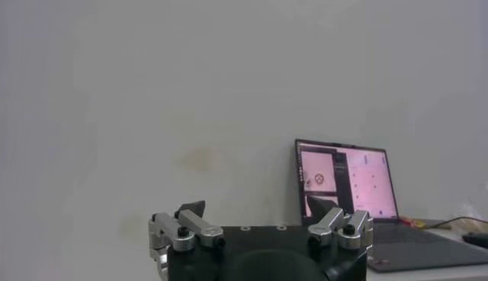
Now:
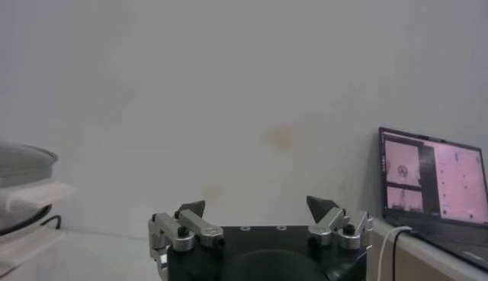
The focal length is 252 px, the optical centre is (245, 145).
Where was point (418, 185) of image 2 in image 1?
[334, 190]
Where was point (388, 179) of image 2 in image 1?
[306, 189]
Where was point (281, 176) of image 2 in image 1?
[203, 198]
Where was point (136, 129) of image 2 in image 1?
[35, 165]
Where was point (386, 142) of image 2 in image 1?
[303, 153]
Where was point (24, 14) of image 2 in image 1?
out of view
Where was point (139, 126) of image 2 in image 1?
[38, 162]
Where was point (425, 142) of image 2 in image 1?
[337, 149]
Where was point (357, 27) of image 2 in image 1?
[267, 46]
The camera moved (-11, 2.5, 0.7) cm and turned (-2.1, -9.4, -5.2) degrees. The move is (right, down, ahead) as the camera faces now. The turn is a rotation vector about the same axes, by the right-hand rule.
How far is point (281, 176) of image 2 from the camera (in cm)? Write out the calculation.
In image 1: (203, 198)
Lens distortion: small
Without the rotation = (203, 198) rotated by (2.1, 9.4, 5.2) degrees = (241, 186)
Shift in x = 241 - 281 = -40 px
Pixels from centre = 241 - 245 = -4 px
Depth = (focal length × move right - pixels from centre × move ahead) / shift = (252 × (-11) - (-4) × 0.7) / (-40) = (-2772 - (-2.8)) / (-40) = -2769.2 / (-40) = 69.2 cm
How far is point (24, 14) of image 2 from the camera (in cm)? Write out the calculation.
In image 1: out of view, so can't triangulate
Depth by eye ≈ 62.7 cm
